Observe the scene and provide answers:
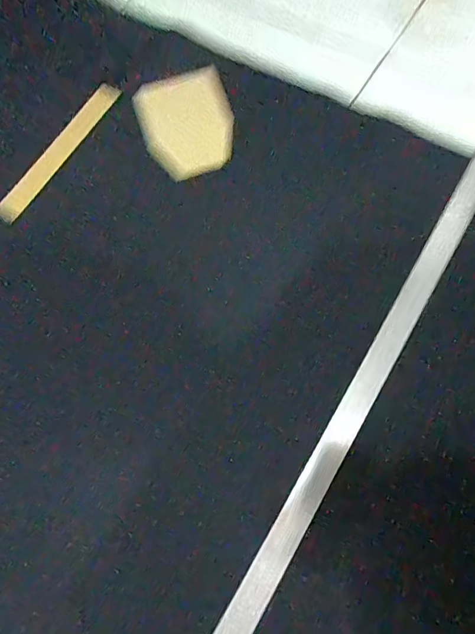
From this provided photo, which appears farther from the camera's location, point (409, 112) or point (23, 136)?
point (409, 112)

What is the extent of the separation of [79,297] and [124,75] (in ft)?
0.994

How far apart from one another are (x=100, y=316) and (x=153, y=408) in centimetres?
14.7

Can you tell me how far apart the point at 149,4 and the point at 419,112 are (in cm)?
50.1

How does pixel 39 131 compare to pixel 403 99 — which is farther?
pixel 403 99

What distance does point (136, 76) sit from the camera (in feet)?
1.952

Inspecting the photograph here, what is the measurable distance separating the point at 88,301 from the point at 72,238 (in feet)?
0.288

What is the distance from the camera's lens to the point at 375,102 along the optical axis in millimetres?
775

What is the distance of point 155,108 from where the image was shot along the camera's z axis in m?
0.602

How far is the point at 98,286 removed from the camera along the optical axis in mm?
612

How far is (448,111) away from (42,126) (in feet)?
2.064

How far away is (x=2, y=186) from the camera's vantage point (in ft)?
1.882

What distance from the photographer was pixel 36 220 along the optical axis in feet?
1.923

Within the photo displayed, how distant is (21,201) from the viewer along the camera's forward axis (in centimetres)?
57.6

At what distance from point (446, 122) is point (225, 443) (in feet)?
2.120

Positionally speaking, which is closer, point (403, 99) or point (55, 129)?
point (55, 129)

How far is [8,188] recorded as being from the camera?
57.6 centimetres

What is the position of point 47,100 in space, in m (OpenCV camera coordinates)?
(-0.248, -0.282, 0.577)

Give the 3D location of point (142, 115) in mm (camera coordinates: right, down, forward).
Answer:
(-130, -276, 606)

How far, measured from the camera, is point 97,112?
58.8 cm

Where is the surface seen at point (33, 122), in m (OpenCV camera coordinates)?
(-0.265, -0.253, 0.576)
